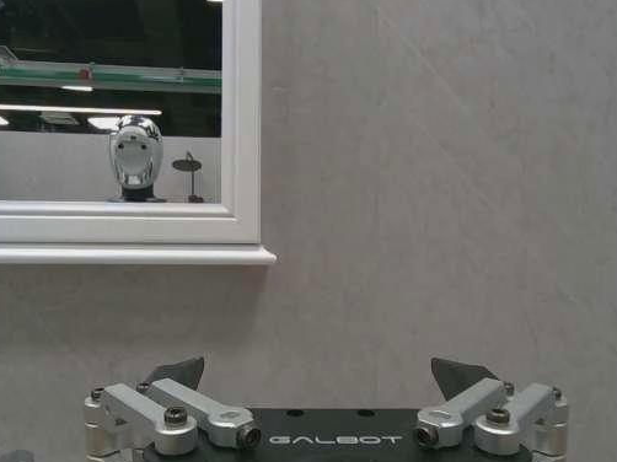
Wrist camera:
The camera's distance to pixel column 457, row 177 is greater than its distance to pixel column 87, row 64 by 9.7 centimetres.
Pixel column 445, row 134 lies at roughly 69.8 centimetres from the camera.
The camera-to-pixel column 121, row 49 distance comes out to 59.6 centimetres.
